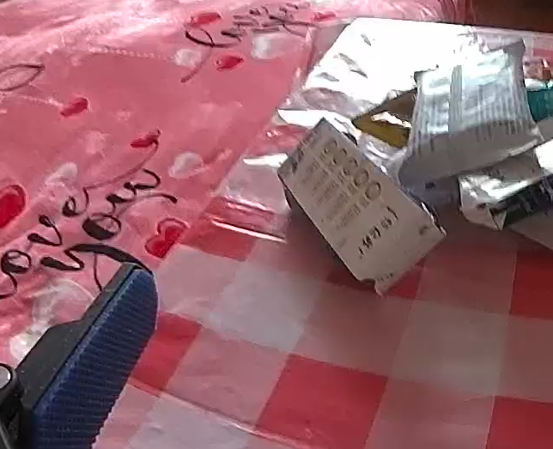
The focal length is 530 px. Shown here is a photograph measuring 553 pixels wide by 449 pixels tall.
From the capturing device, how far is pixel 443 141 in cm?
33.7

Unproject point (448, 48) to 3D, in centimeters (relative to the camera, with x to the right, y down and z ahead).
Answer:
(19.4, -19.8, 55.1)

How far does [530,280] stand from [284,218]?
0.573ft

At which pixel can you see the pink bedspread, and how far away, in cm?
(100, 90), 84.8 cm

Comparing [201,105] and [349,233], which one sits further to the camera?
[201,105]

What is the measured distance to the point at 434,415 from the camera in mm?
251

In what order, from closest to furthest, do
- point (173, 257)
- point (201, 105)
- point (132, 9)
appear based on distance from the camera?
point (173, 257), point (201, 105), point (132, 9)

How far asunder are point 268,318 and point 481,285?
131 millimetres

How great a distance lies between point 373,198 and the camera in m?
0.309

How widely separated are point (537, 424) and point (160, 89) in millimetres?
729

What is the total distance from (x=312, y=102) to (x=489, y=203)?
0.809ft

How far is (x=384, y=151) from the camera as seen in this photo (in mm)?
393

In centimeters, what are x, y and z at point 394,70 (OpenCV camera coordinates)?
(12.3, -16.1, 52.7)

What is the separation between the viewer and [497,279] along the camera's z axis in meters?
0.307

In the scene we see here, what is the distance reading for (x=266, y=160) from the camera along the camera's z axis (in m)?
0.436

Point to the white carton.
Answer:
(362,204)

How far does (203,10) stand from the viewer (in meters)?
1.096

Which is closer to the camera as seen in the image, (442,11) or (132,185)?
(132,185)

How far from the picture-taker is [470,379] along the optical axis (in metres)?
0.261
